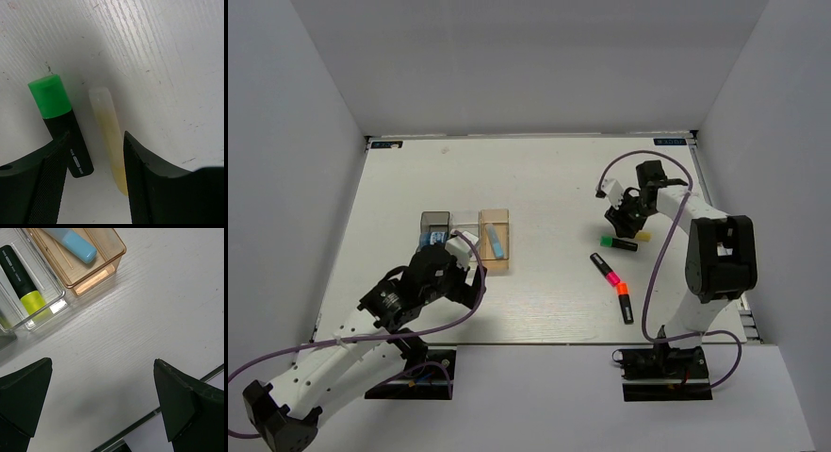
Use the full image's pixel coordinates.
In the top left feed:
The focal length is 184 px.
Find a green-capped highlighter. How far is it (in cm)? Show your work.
Location: (61, 125)
Endpoints: (49, 132), (76, 121)
Size in pixels = sqrt((76 - 49)**2 + (132 - 121)**2) = 29 px
True size ~ 2.6 cm
Depth = focal length * true size / size in pixels = 184 * 2.6 / 29 = 16.5 cm
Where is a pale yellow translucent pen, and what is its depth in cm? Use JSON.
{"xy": [110, 139], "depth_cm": 17.5}
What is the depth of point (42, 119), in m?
0.173
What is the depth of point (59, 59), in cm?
15.2
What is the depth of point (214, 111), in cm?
17.6
